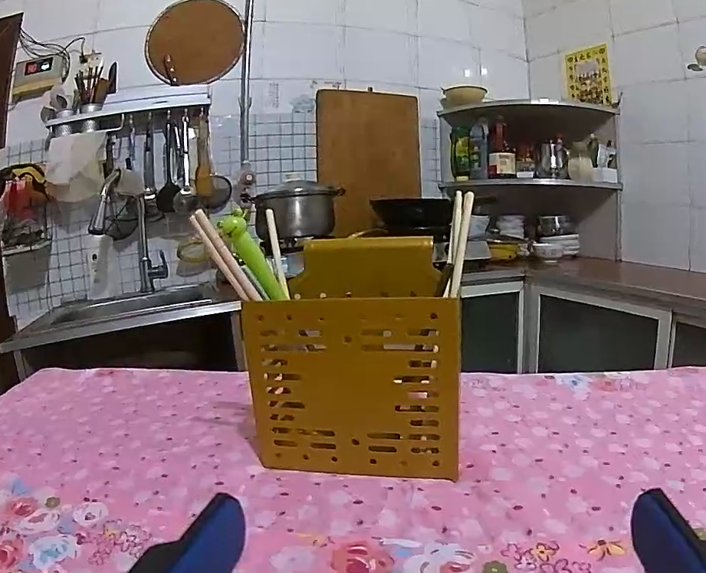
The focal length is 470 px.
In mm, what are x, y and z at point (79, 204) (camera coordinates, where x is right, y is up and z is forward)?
(-973, 318, 1454)

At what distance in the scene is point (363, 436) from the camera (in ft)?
1.055

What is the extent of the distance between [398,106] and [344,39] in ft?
1.195

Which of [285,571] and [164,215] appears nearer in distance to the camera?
[285,571]

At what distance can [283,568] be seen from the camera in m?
0.226

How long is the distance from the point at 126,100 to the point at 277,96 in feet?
1.848

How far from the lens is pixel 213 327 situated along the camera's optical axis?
1.214m

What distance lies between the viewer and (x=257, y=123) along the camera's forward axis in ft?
5.441

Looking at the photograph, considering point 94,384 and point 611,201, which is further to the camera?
point 611,201

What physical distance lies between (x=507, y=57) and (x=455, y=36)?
0.986 feet

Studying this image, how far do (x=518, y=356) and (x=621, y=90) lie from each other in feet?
3.911

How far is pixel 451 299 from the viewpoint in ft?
0.972

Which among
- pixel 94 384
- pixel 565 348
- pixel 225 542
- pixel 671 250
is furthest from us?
pixel 671 250

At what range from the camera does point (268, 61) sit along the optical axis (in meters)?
1.642

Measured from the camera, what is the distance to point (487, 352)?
144.3cm

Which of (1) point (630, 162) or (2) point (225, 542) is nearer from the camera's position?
(2) point (225, 542)

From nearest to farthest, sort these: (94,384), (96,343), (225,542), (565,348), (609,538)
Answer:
(225,542)
(609,538)
(94,384)
(96,343)
(565,348)

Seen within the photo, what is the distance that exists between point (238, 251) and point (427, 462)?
20.5 cm

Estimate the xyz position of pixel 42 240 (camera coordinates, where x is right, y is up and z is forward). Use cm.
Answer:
(-106.1, 19.5, 134.9)

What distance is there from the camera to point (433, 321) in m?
0.300

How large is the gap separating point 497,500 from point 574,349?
1.170 meters

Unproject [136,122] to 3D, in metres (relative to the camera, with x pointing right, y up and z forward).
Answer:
(-0.761, 0.578, 1.447)

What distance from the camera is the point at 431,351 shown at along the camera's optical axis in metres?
0.304
